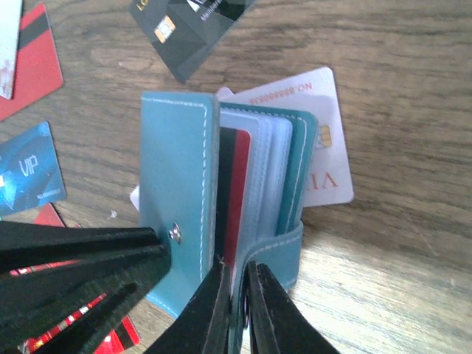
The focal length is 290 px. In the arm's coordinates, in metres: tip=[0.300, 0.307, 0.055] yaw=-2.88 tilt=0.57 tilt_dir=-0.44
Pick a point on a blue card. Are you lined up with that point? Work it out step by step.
Blue card: at (32, 184)
Where the gripper would land: (239, 280)
Gap right in the image ≈ -0.183 m
Gap up in the image ≈ 0.019 m
Image right, in the arm's axes = (cos(yaw), sin(yaw)) = (cos(-2.88), sin(-2.88)) = (-0.966, -0.259)
Image up, in the arm's axes = (-sin(yaw), cos(yaw)) = (0.259, -0.966)
Move = gap right × image right + gap up × image up = -0.183 × (-0.966, -0.259) + 0.019 × (0.259, -0.966) = (0.182, 0.029) m
New position = tip + move = (0.300, 0.307) + (0.182, 0.029) = (0.482, 0.336) m
Length of the move = √(0.182² + 0.029²) = 0.184 m
Lined up (within 0.02 m)? 0.184 ≥ 0.02, so no
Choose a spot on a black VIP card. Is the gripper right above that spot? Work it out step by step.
Black VIP card: at (184, 29)
Where the gripper would land: (239, 280)
Gap right in the image ≈ -0.046 m
Gap up in the image ≈ 0.101 m
Image right, in the arm's axes = (cos(yaw), sin(yaw)) = (cos(-2.88), sin(-2.88)) = (-0.966, -0.259)
Image up, in the arm's axes = (-sin(yaw), cos(yaw)) = (0.259, -0.966)
Move = gap right × image right + gap up × image up = -0.046 × (-0.966, -0.259) + 0.101 × (0.259, -0.966) = (0.071, -0.086) m
New position = tip + move = (0.300, 0.307) + (0.071, -0.086) = (0.371, 0.221) m
Length of the move = √(0.071² + (-0.086)²) = 0.112 m
Lined up (within 0.02 m)? 0.112 ≥ 0.02, so no
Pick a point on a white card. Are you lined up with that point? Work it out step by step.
White card: at (308, 91)
Where the gripper would land: (239, 280)
Gap right in the image ≈ 0.014 m
Gap up in the image ≈ 0.067 m
Image right, in the arm's axes = (cos(yaw), sin(yaw)) = (cos(-2.88), sin(-2.88)) = (-0.966, -0.259)
Image up, in the arm's axes = (-sin(yaw), cos(yaw)) = (0.259, -0.966)
Move = gap right × image right + gap up × image up = 0.014 × (-0.966, -0.259) + 0.067 × (0.259, -0.966) = (0.004, -0.068) m
New position = tip + move = (0.300, 0.307) + (0.004, -0.068) = (0.304, 0.239) m
Length of the move = √(0.004² + (-0.068)²) = 0.068 m
Lined up (within 0.02 m)? 0.068 ≥ 0.02, so no
